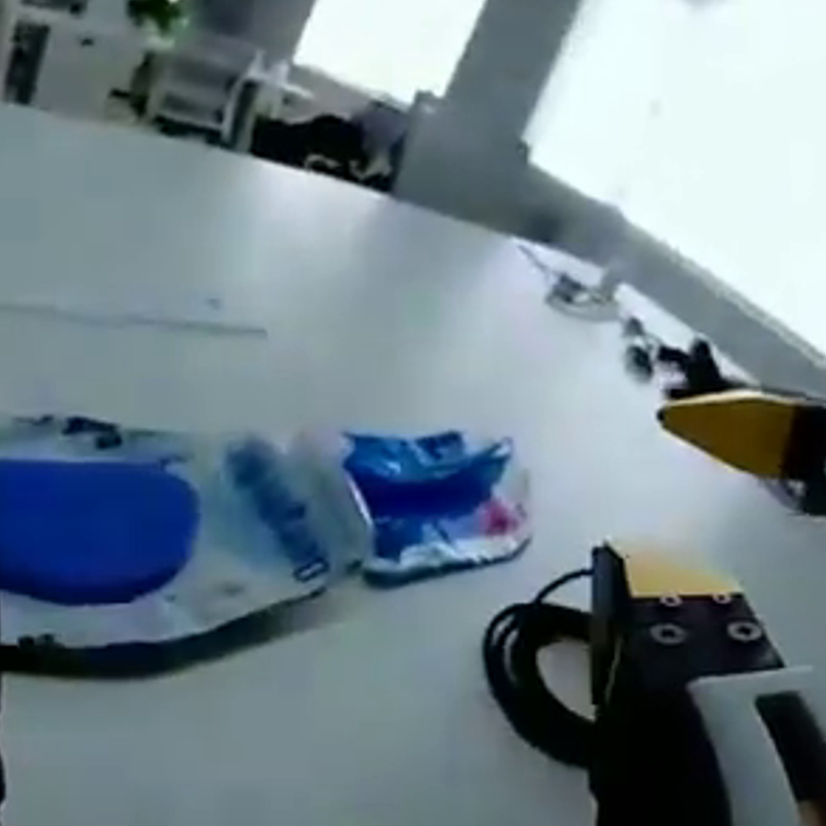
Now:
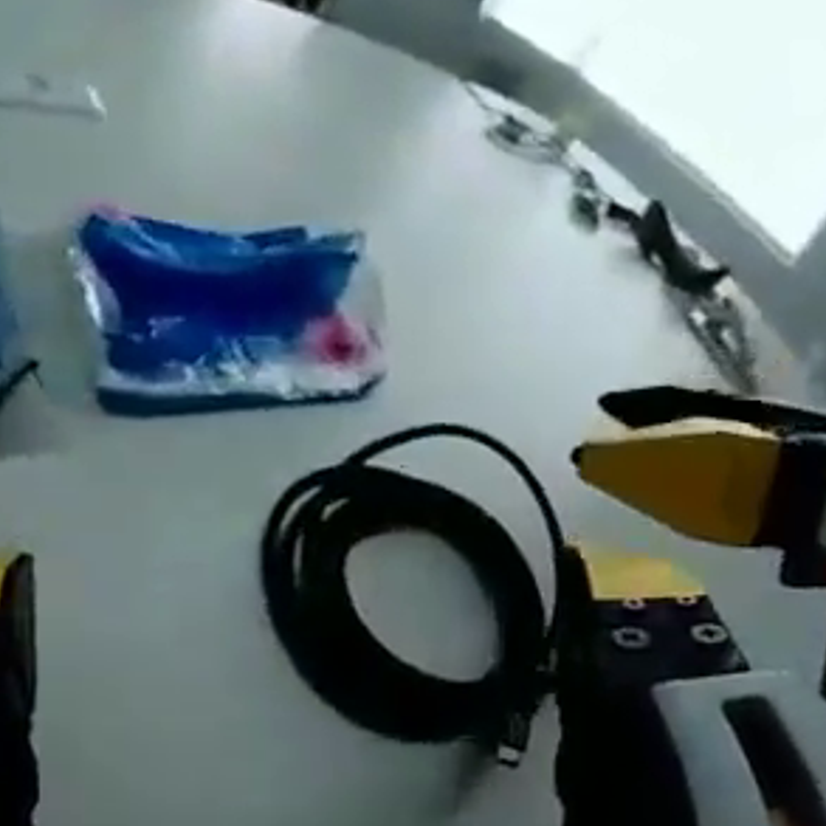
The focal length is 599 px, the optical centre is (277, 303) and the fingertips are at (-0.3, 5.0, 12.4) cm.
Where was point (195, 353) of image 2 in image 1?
[417, 538]
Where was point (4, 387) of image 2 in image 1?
[329, 580]
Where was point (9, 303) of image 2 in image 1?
[322, 521]
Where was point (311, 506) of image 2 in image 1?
[508, 630]
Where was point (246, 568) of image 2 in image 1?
[478, 679]
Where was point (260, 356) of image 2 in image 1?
[452, 534]
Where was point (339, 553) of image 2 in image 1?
[532, 659]
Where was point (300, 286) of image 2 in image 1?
[471, 481]
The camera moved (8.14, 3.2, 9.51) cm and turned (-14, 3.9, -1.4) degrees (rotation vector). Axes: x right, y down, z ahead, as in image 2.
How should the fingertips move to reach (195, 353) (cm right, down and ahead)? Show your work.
In image 1: (417, 538)
Lens distortion: too large to triangulate
Estimated depth ≈ 22.3 cm
Right of the camera = (x − centre x) × depth ÷ focal length = (195 − 277) × 22.3 ÷ 599 = -3.1 cm
Down from the camera = (y − centre y) × depth ÷ focal length = (353 − 303) × 22.3 ÷ 599 = 1.9 cm
From the fingertips = (right, down, depth) − fingertips = (-3.1, 1.9, 22.3) − (-0.3, 5.0, 12.4) = (-2.8, -3.1, 9.9) cm
Would closing now pinch that exact spot? no
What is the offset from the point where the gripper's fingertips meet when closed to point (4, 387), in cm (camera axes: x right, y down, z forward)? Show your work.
In image 1: (329, 580)
Lens distortion: too large to triangulate
Estimated depth ≈ 15.5 cm
Right of the camera ≈ -7.7 cm
Down from the camera ≈ 2.4 cm
From the fingertips = (right, down, depth) − fingertips = (-7.7, 2.4, 15.5) − (-0.3, 5.0, 12.4) = (-7.4, -2.6, 3.1) cm
Would closing now pinch that exact spot? no
